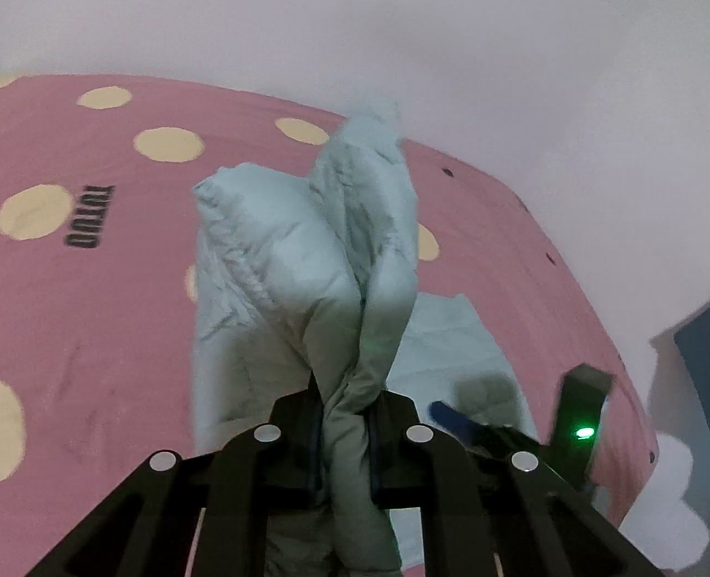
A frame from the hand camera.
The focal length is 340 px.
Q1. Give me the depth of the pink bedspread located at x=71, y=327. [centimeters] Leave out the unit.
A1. 20.0

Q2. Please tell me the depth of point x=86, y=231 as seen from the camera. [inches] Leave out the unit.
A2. 10.2

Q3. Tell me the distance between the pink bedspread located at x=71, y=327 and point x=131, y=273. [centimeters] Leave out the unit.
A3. 8.1

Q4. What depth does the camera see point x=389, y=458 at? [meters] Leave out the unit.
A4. 0.072

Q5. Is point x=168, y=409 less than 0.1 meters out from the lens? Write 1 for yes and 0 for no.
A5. 0

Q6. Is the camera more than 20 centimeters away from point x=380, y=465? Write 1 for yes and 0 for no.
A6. 0

